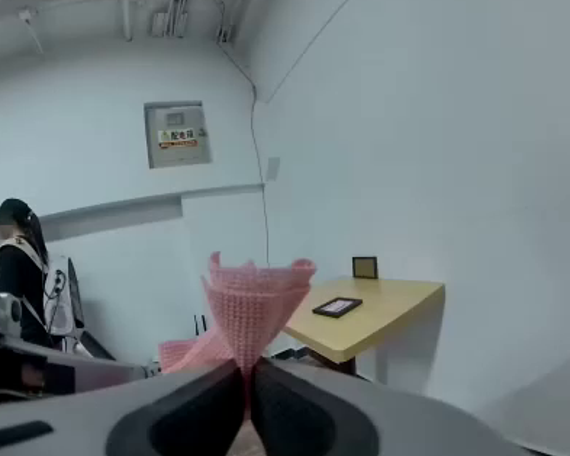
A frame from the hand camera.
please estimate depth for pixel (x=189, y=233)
1437 mm
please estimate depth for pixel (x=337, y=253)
1284 mm
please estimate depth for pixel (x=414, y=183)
871 mm
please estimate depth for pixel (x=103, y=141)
1172 mm
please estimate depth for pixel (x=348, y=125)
1102 mm
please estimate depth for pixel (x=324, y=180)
1307 mm
